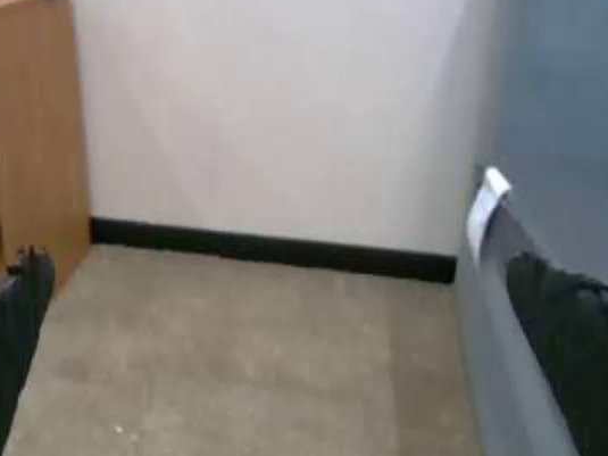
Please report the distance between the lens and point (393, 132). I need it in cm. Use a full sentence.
The distance between the lens and point (393, 132) is 115.0 cm.
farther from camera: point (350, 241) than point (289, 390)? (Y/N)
Y
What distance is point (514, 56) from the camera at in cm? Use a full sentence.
From where the picture was taken, point (514, 56) is about 95.6 cm away.
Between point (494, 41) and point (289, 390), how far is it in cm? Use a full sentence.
The distance separating point (289, 390) and point (494, 41) is roughly 57.3 cm.
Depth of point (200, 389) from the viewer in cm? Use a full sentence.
The distance between the lens and point (200, 389) is 90.9 cm.
